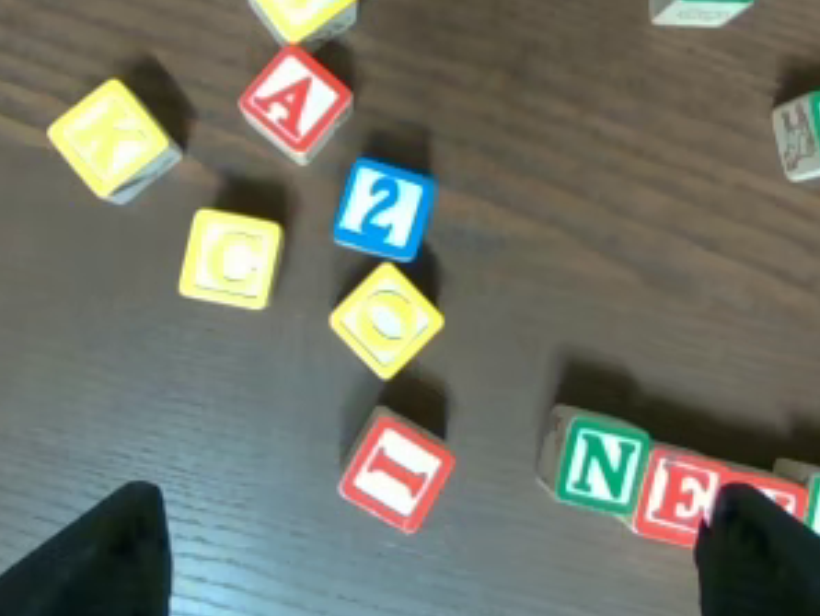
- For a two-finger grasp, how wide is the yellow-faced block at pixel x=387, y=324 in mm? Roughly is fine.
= 30
